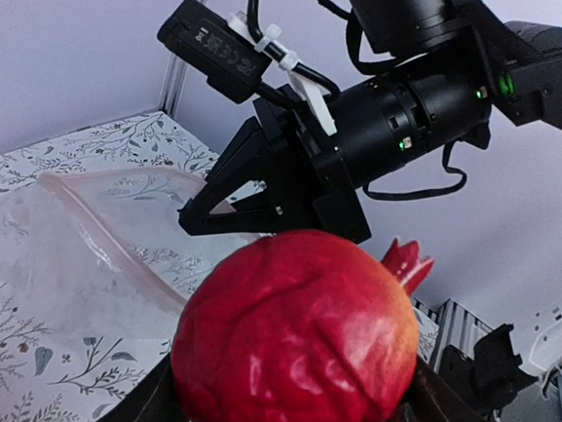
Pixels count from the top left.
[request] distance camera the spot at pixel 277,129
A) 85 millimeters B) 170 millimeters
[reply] B
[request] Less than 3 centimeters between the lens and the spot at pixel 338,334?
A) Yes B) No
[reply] B
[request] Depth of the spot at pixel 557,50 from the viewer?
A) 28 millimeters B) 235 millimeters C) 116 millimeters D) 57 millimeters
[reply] C
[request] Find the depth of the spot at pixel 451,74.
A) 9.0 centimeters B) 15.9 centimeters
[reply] B
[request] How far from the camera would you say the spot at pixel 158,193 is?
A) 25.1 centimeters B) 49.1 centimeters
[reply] B
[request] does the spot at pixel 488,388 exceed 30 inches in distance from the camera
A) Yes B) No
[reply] B
